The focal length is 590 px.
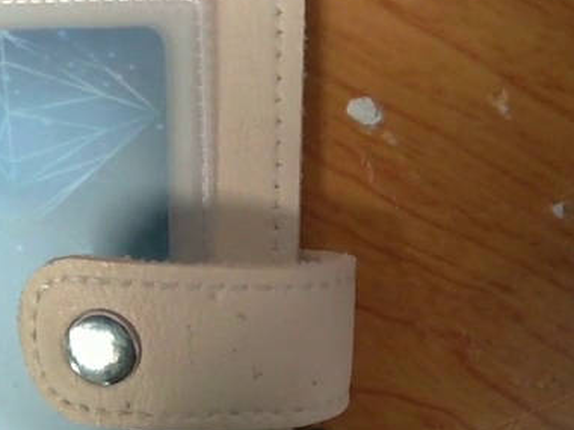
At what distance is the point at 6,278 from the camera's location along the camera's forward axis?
3.39 inches

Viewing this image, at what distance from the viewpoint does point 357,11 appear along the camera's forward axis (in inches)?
3.30

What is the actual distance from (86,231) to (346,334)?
0.040m

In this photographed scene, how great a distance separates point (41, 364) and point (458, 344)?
5.9 centimetres

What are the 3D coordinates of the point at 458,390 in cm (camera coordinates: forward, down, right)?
(9.0, 2.6, 2.6)

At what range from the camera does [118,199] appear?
83 mm

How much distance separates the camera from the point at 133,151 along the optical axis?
8.2 centimetres

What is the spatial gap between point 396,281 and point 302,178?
0.067 ft

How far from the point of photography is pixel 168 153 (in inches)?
3.21

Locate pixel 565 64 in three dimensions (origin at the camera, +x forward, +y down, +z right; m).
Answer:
(0.083, -0.020, 0.036)

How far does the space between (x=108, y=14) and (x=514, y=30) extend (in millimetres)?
54

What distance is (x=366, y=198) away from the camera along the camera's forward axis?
0.087 m

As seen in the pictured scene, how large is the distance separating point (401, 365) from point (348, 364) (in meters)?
0.014

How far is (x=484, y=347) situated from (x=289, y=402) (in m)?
0.033

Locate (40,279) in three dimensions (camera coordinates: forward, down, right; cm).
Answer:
(6.9, 0.8, -3.0)

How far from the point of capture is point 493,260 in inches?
3.43

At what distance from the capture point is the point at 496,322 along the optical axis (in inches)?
3.48

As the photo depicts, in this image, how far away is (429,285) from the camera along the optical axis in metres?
0.088
